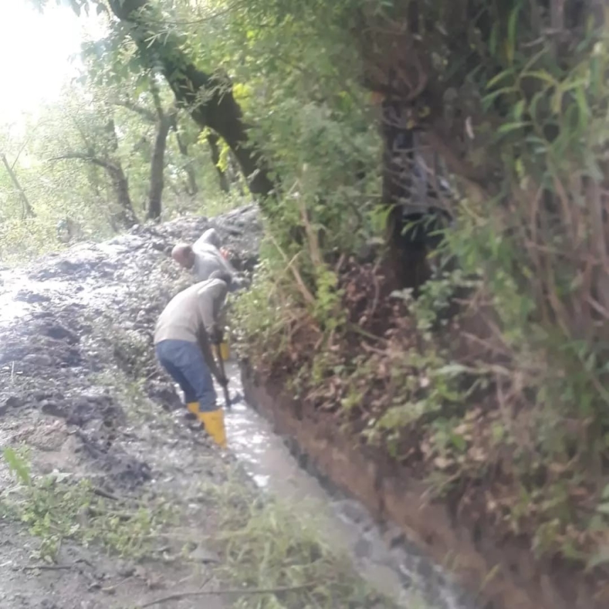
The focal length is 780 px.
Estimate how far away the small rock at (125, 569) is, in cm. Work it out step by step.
Edges: (116, 569), (135, 569)
True size: about 10.8 cm
Size in pixels = 135 - 116 = 19 px
Distance = focal length * true size / size in pixels = 780 * 10.8 / 19 = 443.4 cm
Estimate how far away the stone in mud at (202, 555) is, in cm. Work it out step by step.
Edges: (194, 548), (217, 562)
True size: about 16.1 cm
Size in pixels = sqrt((217 - 194)^2 + (562 - 548)^2) = 27 px
Distance = focal length * true size / size in pixels = 780 * 16.1 / 27 = 465.1 cm
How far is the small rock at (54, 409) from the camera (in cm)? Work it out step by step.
Edges: (40, 407), (66, 413)
True size: about 20.3 cm
Size in pixels = sqrt((66 - 40)^2 + (413 - 407)^2) = 27 px
Distance = focal length * true size / size in pixels = 780 * 20.3 / 27 = 586.4 cm
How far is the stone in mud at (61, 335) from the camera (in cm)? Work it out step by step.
Edges: (43, 327), (79, 339)
True size: about 38.3 cm
Size in pixels = sqrt((79 - 43)^2 + (339 - 327)^2) = 38 px
Distance = focal length * true size / size in pixels = 780 * 38.3 / 38 = 786.2 cm
